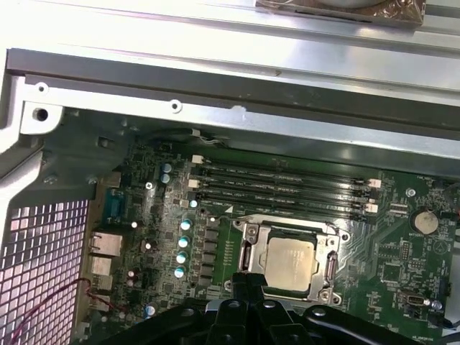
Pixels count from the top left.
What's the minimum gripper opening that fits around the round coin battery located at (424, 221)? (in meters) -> 0.024 m
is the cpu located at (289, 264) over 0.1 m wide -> No
